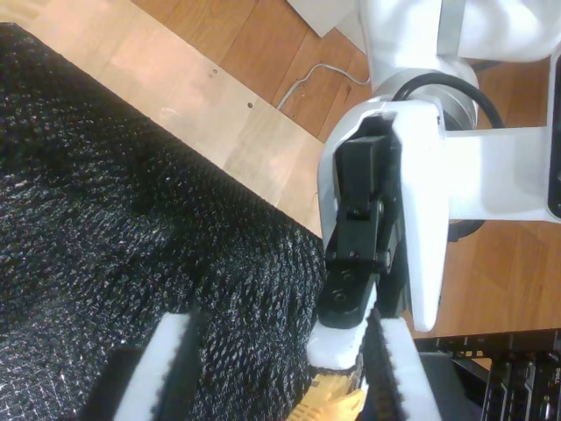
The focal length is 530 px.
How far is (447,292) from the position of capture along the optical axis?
2018 millimetres

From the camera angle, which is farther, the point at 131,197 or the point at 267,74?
the point at 267,74

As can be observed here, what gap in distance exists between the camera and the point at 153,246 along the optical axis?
50.9 cm

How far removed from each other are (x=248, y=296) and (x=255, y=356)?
2.40 inches

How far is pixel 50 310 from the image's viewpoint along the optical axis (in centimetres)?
45.2

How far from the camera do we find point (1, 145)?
46.0 cm

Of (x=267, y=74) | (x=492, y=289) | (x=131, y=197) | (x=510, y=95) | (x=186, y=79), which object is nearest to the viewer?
(x=131, y=197)

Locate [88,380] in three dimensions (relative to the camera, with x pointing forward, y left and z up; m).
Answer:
(0.457, 0.168, -0.146)

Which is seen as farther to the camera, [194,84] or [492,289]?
[492,289]

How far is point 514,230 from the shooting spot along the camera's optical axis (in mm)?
2325

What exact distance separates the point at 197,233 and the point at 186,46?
299 millimetres

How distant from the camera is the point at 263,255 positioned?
1.879 feet

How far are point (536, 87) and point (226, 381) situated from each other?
2539 millimetres

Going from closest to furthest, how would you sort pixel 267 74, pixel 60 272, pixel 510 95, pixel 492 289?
pixel 60 272 → pixel 267 74 → pixel 492 289 → pixel 510 95

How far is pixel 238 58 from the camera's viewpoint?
72.09 inches

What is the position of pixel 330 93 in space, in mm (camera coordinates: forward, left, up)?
(2033, -166, 438)

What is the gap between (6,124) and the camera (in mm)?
465

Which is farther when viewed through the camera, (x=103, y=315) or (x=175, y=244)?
(x=175, y=244)

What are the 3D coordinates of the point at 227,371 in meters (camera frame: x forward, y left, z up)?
(0.525, 0.058, -0.159)

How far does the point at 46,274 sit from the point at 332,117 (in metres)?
1.651

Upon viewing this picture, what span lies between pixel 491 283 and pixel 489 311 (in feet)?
0.378

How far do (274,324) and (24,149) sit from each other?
0.292 m

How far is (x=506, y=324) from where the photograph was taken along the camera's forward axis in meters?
2.162
